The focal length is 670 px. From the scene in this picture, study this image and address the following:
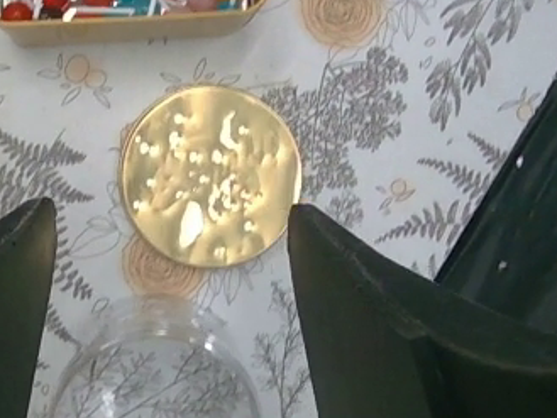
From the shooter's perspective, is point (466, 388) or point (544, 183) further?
point (544, 183)

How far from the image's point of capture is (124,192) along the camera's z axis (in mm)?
294

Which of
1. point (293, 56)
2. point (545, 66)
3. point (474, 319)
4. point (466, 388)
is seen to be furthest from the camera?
point (545, 66)

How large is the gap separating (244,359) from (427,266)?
98 mm

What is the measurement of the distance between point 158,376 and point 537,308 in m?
0.19

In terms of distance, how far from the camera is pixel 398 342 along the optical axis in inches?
3.28

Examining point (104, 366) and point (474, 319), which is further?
point (104, 366)

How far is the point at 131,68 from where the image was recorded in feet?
0.98

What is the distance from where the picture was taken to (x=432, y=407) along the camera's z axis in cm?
7.4

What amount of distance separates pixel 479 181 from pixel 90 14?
20.1 centimetres

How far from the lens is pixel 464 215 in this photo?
33.7 centimetres

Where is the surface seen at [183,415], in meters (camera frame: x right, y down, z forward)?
(-0.045, 0.096, 0.318)

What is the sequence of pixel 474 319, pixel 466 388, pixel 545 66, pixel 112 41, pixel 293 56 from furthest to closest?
pixel 545 66
pixel 293 56
pixel 112 41
pixel 474 319
pixel 466 388

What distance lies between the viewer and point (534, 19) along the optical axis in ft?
1.10

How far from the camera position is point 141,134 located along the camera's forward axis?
0.29m

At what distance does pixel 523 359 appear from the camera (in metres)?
0.07

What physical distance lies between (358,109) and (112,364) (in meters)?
0.17

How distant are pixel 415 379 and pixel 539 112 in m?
0.29

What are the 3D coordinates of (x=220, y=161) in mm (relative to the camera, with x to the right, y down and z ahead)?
(-26, -22, 301)

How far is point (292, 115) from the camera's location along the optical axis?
0.32 meters

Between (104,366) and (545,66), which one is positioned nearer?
(104,366)

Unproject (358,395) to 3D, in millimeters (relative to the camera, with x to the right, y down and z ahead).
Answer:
(11, 26, 101)

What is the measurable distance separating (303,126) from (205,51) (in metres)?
0.06
